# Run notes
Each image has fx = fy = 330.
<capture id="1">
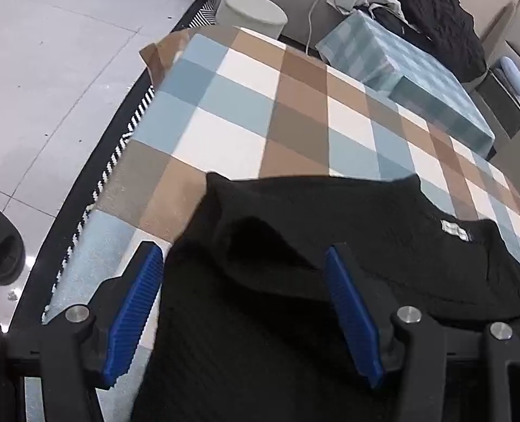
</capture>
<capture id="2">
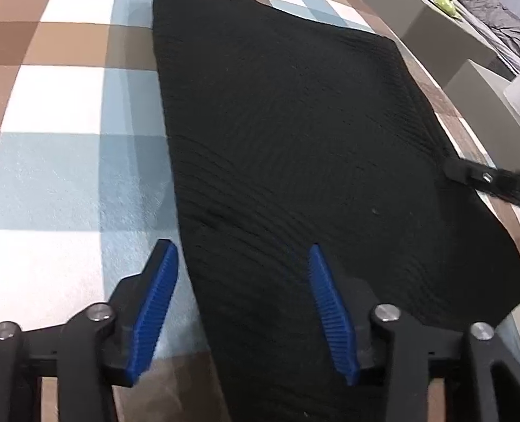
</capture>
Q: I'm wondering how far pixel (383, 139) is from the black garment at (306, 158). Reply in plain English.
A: Approximately 103 mm.
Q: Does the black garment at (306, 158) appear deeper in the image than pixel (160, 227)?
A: Yes.
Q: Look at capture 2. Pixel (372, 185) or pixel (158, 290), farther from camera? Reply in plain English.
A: Pixel (372, 185) is the more distant one.
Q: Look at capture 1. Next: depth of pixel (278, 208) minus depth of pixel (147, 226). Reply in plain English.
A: About 35 mm.
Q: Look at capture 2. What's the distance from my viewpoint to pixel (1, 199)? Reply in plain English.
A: Looks like 148 mm.
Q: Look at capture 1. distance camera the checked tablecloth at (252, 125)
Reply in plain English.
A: Estimated at 320 mm.
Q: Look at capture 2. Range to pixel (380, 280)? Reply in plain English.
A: I'd say 210 mm.
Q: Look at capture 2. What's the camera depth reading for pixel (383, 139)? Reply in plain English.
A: About 286 mm from the camera.
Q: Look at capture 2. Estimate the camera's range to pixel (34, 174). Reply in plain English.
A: The depth is 164 mm.
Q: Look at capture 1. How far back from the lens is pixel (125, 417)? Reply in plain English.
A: Approximately 144 mm.
